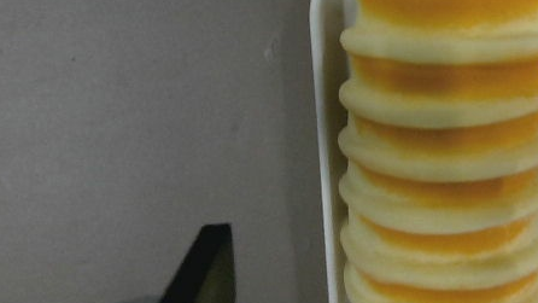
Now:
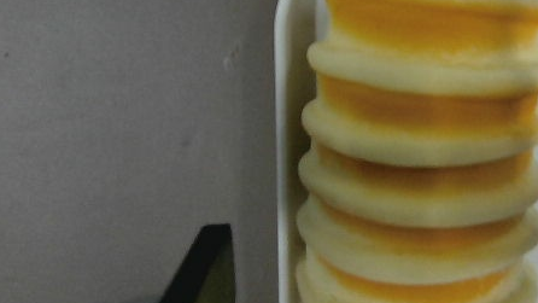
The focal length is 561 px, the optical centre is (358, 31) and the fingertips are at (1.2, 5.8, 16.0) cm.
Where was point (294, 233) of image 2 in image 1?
[337, 200]
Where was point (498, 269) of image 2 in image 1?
[521, 218]
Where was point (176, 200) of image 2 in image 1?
[228, 181]
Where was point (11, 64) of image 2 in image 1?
[78, 67]
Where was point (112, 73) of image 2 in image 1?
[167, 69]
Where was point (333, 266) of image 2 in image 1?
[375, 224]
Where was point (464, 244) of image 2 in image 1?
[490, 196]
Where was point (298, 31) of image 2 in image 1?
[330, 22]
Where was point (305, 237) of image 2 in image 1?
[348, 201]
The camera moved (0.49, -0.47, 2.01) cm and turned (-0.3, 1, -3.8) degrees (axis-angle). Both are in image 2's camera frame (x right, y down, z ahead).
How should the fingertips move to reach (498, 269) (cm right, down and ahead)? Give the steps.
Match in image 1: (521, 218)
Lens distortion: small
Without the rotation = (521, 218) rotated by (0.3, -1, 3.8) degrees = (498, 224)
Parallax in y = 224 - 269 = -45 px
Pixels from centre = 224 - 31 = 193 px
Depth = (focal length × move down - pixels from centre × move ahead) / parallax = (561 × (-0.47) - 193 × 2.01) / (-45) = (-263.67 - 387.93) / (-45) = -651.6 / (-45) = 14.5 cm
Right of the camera = (x - centre x) × depth / focal length = (498 - 358) × 14.5 / 561 = 3.6 cm
Down from the camera = (y - centre y) × depth / focal length = (269 - 31) × 14.5 / 561 = 6.2 cm
From the fingertips = (right, down, depth) - fingertips = (3.6, 6.2, 14.5) - (1.2, 5.8, 16.0) = (2.4, 0.4, -1.5) cm
If I closed now, would that point be between the fingertips? maybe
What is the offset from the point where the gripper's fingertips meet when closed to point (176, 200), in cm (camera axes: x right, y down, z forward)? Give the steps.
Match in image 1: (228, 181)
Lens distortion: small
Without the rotation = (228, 181) rotated by (0.3, -1, 3.8) degrees = (208, 169)
Parallax in x = 208 - 176 = 32 px
Pixels from centre = 208 - 358 = -150 px
Depth = (focal length × move right - pixels from centre × move ahead) / parallax = (561 × 0.49 - (-150) × 2.01) / 32 = (274.89 - (-301.5)) / 32 = 576.39 / 32 = 18.0 cm
Right of the camera = (x - centre x) × depth / focal length = (176 - 358) × 18.0 / 561 = -5.8 cm
Down from the camera = (y - centre y) × depth / focal length = (200 - 31) × 18.0 / 561 = 5.4 cm
From the fingertips = (right, down, depth) - fingertips = (-5.8, 5.4, 18.0) - (1.2, 5.8, 16.0) = (-7.0, -0.4, 2.0) cm
If I closed now, would that point be between the fingertips? no
